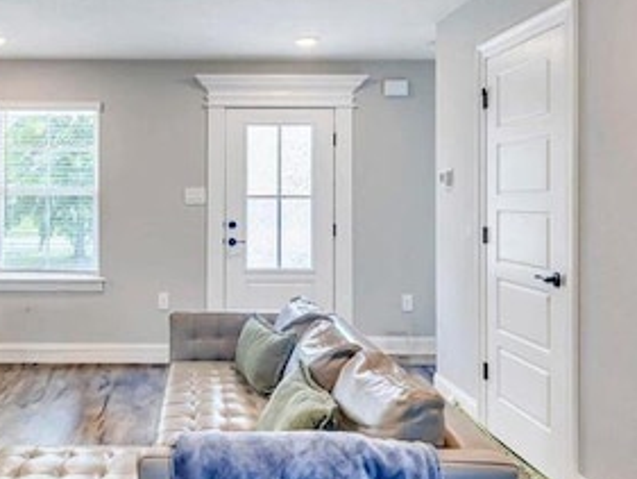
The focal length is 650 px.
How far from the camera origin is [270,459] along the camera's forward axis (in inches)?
64.6

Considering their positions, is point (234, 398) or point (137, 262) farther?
point (137, 262)

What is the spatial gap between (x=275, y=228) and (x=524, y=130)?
2327mm

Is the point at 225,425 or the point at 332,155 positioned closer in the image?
the point at 225,425

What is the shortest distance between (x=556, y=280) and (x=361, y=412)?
1403 millimetres

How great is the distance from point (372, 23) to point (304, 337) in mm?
2240

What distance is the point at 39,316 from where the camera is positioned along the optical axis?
15.9ft

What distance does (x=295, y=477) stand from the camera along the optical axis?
1.63 meters

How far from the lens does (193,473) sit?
1594 mm

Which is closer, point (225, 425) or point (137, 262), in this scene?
point (225, 425)

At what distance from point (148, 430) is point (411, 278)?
8.56 ft

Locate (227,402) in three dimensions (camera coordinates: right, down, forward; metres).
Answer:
(-0.41, 0.70, 2.85)

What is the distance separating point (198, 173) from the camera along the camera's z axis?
504 cm

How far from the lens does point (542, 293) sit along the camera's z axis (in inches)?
126

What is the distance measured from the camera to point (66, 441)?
11.0 feet

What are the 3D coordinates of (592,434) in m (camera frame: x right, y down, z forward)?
(1.04, 0.76, 2.91)

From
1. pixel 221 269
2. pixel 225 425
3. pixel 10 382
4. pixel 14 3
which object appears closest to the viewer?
pixel 225 425

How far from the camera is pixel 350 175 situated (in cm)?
530

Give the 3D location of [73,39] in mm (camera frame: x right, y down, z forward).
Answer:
(-1675, -1370, 4188)

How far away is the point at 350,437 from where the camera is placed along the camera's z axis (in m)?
1.74

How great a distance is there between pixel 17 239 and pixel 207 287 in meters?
1.56

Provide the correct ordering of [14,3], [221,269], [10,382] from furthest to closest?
[221,269], [10,382], [14,3]

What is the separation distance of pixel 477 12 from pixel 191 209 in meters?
2.48
